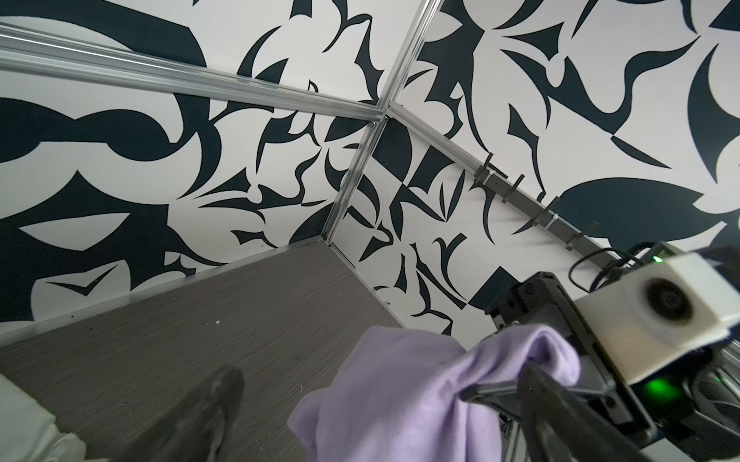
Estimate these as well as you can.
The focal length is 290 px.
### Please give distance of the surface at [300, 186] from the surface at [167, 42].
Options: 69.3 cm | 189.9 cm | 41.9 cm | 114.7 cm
41.9 cm

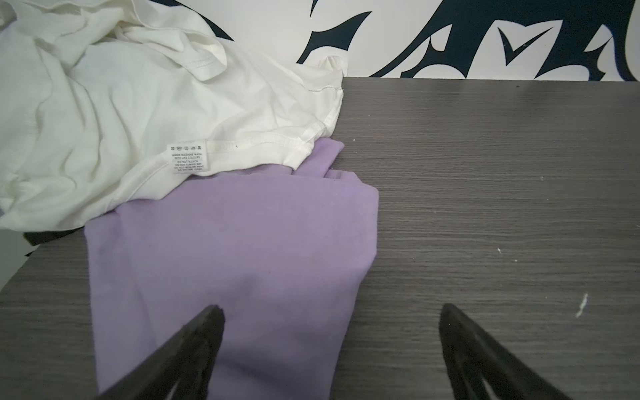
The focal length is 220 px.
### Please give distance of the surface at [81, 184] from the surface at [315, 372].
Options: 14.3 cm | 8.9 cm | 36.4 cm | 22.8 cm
22.8 cm

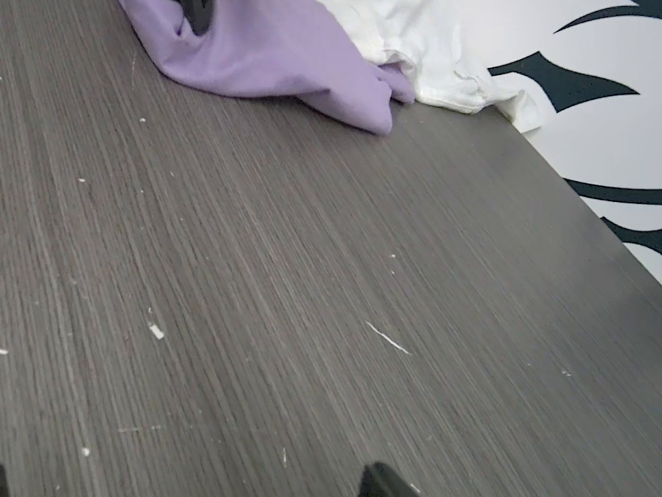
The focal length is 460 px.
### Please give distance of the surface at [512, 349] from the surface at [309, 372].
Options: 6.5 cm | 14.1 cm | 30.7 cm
14.1 cm

